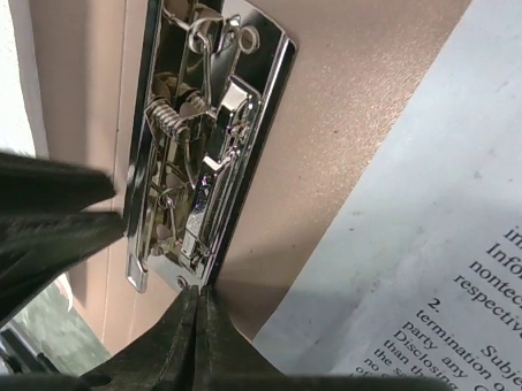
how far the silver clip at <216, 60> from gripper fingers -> 7.6 cm
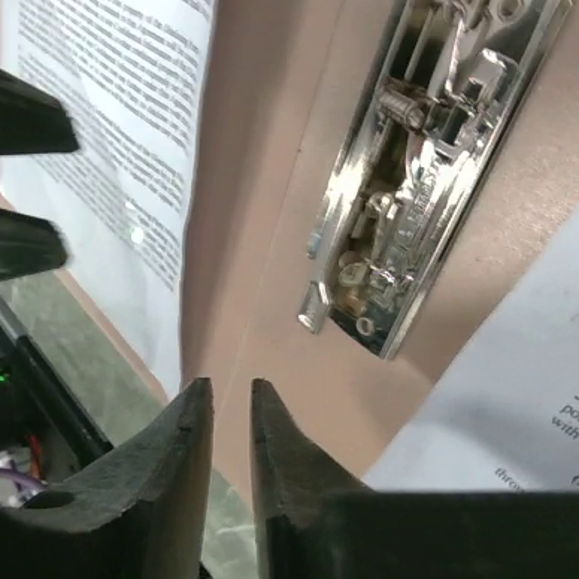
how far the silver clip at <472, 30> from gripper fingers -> 10.1 cm
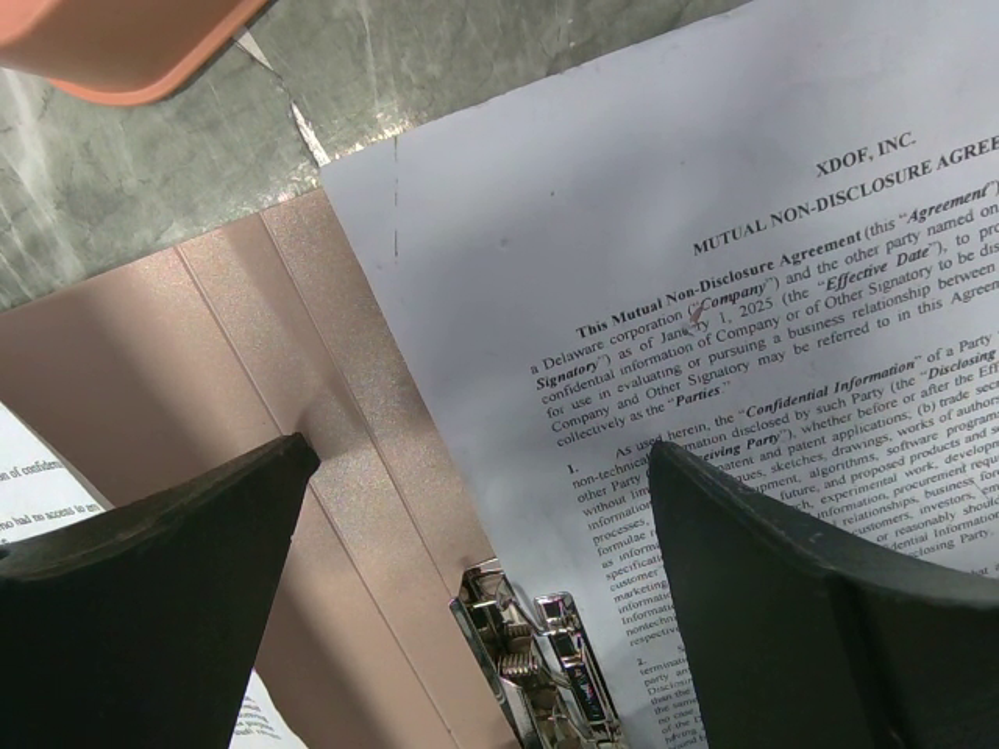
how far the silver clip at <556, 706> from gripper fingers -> 8.7 cm
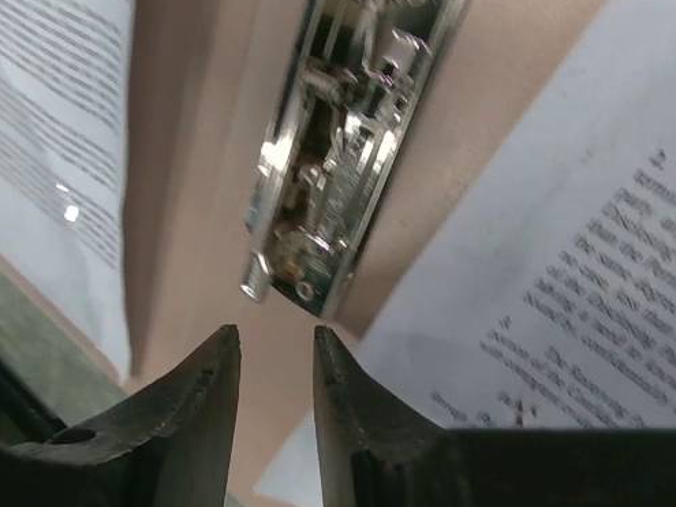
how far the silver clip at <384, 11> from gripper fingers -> 8.8 cm
